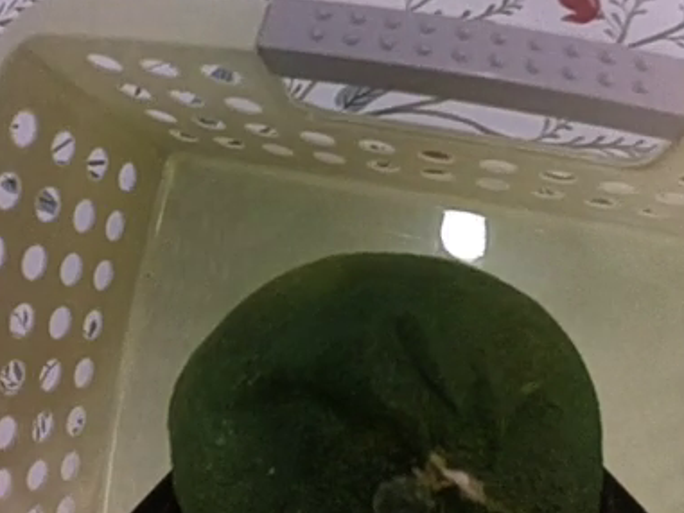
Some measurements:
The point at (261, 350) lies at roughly 0.08 m from the camera.
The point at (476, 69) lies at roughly 0.10 m from the camera.
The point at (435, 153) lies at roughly 0.15 m from the camera.
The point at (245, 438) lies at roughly 0.08 m from the camera.
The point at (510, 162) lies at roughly 0.14 m from the camera.
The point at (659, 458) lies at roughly 0.16 m from the camera.
